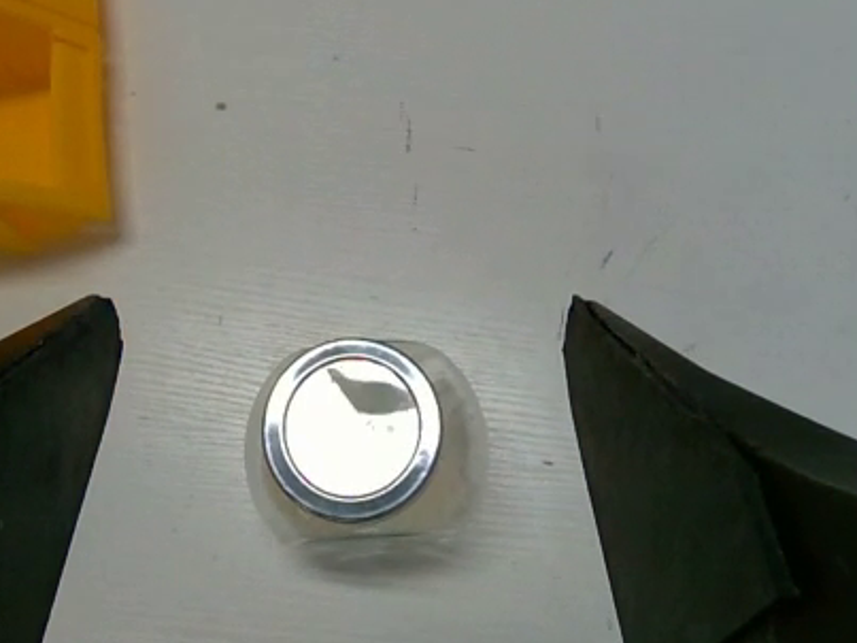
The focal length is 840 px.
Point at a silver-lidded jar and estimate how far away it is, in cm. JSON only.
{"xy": [366, 437], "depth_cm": 30.9}
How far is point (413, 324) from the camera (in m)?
0.431
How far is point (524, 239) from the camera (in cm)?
44.4
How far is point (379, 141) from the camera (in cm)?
47.3
